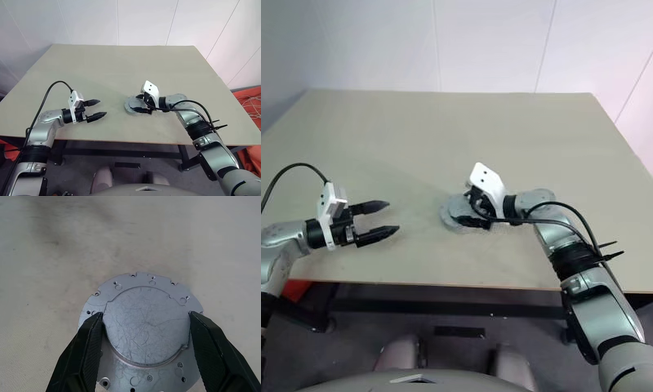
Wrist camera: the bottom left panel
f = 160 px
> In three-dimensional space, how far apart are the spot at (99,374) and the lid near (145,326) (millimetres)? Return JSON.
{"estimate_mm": 38}
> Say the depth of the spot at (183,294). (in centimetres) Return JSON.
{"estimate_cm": 11.6}
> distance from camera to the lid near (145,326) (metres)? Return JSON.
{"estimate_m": 0.100}
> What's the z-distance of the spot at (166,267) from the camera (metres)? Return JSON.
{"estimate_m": 0.187}
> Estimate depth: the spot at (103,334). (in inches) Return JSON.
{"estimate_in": 4.0}
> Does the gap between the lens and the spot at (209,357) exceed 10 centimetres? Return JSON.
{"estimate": false}
